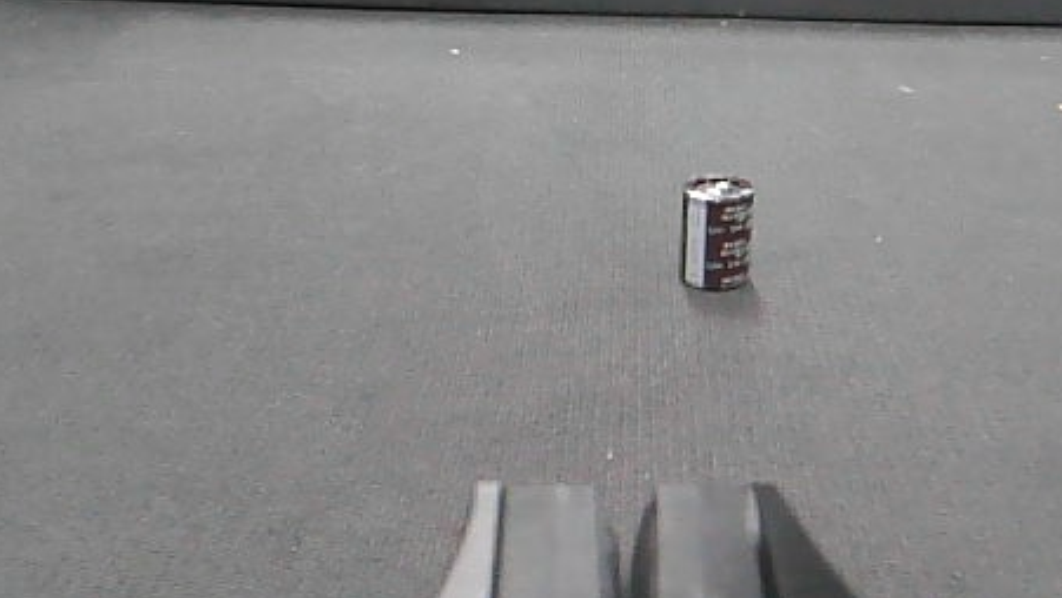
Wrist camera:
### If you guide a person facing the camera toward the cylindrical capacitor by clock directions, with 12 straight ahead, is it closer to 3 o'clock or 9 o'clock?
9 o'clock

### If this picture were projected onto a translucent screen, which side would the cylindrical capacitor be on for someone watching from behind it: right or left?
Left

